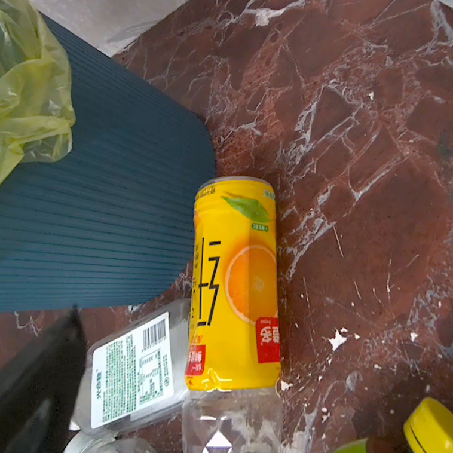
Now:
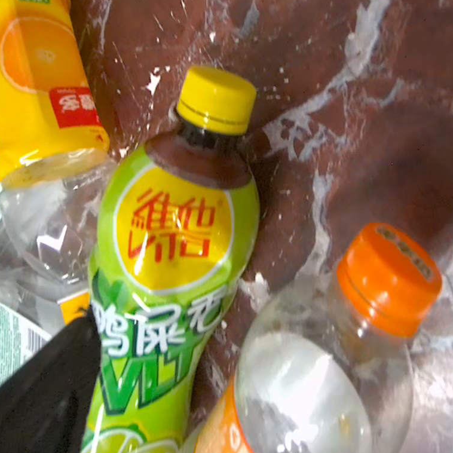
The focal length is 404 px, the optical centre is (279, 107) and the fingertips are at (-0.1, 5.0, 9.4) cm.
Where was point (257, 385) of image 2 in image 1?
out of view
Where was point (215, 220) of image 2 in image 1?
out of view
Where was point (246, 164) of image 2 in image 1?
out of view
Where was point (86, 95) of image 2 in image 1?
[276, 327]
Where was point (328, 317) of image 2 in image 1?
out of view
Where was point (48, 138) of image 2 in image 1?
[248, 372]
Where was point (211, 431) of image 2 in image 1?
out of view
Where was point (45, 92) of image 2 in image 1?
[253, 322]
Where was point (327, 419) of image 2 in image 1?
out of view
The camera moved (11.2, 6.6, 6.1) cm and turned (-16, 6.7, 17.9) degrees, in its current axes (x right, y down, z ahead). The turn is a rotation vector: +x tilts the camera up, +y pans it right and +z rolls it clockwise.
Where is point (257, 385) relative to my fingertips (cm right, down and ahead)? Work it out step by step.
In image 1: out of view, so can't triangulate
Depth by eye ≈ 13.4 cm
Right of the camera ≈ -0.7 cm
Down from the camera ≈ 8.6 cm
From the fingertips = (right, down, depth) - fingertips = (-0.7, 8.6, 13.4) - (-0.1, 5.0, 9.4) = (-0.6, 3.6, 4.0) cm
Is that point where the fingertips would close? no
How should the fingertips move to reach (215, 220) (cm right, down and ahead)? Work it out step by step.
In image 1: out of view, so can't triangulate
Depth by eye ≈ 15.5 cm
Right of the camera ≈ -2.4 cm
Down from the camera ≈ 4.1 cm
From the fingertips = (right, down, depth) - fingertips = (-2.4, 4.1, 15.5) - (-0.1, 5.0, 9.4) = (-2.3, -0.9, 6.1) cm
Is that point where the fingertips would close? no
